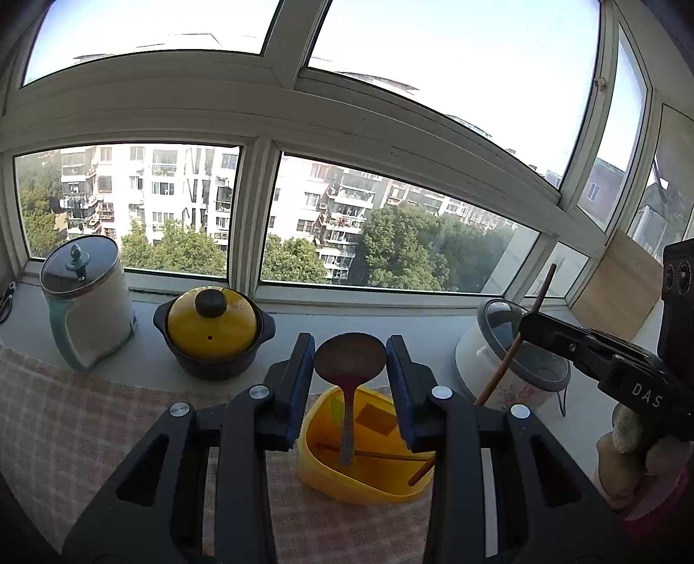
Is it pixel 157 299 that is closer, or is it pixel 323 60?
pixel 323 60

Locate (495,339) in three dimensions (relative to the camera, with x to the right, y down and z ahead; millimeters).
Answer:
(269, 119, 426)

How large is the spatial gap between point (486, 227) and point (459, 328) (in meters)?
0.289

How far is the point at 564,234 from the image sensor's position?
27.02 inches

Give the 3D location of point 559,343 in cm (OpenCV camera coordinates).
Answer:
(11.9, 3.9, 11.2)

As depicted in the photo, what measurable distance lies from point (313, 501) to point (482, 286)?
0.789 m

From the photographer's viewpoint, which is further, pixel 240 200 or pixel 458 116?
pixel 458 116

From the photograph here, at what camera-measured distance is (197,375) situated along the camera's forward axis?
13.68 inches

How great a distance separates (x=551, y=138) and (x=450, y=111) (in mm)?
397

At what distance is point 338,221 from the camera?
532mm

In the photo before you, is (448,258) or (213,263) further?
(448,258)

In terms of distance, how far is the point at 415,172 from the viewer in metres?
0.447

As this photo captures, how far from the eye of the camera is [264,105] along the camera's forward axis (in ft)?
1.018

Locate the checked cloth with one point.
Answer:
(87, 434)

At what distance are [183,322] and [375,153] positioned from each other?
391 mm

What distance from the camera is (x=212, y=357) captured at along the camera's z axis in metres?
0.319

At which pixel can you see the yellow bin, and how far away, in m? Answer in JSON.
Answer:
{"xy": [365, 477], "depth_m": 0.300}

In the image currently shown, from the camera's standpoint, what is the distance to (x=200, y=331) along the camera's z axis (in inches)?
12.82

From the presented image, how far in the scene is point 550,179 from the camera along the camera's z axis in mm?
622
